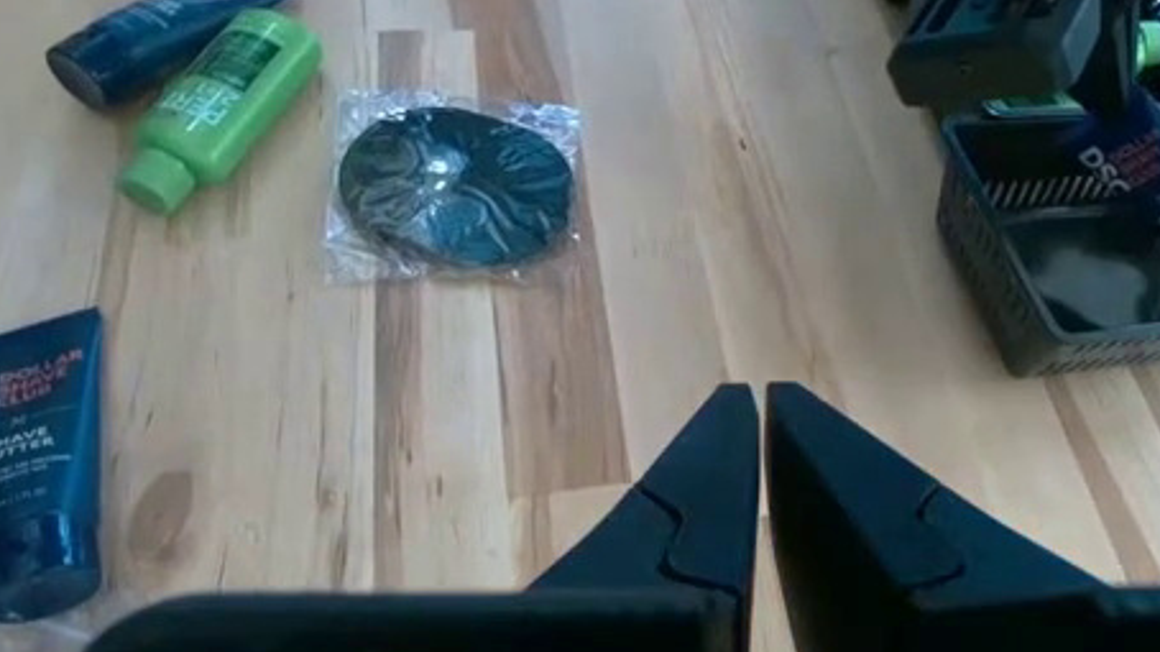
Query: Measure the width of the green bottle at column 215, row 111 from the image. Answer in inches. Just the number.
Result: 1.6
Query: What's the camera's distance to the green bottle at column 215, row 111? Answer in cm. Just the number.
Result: 32.3
